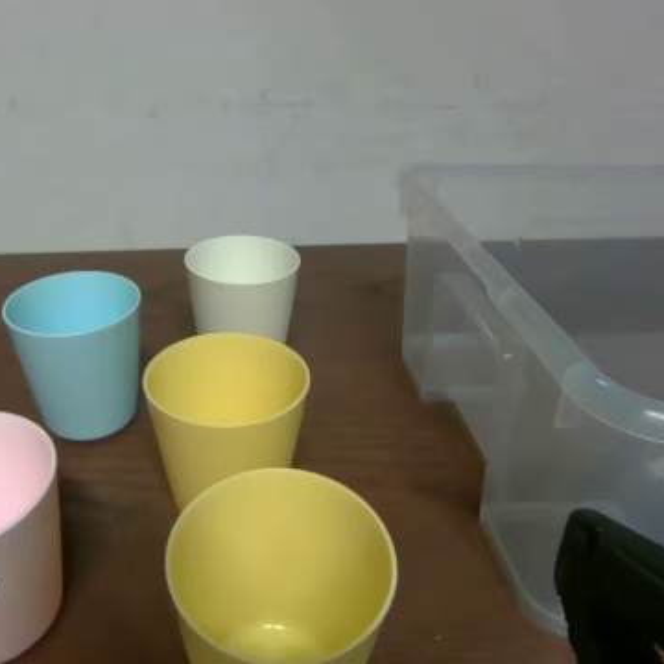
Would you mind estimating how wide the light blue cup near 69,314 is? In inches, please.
2.6 inches wide.
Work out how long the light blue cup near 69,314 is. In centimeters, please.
It's 9.8 centimeters long.
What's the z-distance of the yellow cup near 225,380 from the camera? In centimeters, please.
31.8 centimeters.
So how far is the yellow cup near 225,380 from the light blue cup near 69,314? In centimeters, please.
It comes to 11.4 centimeters.
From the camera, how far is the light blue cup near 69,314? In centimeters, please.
Approximately 36.3 centimeters.
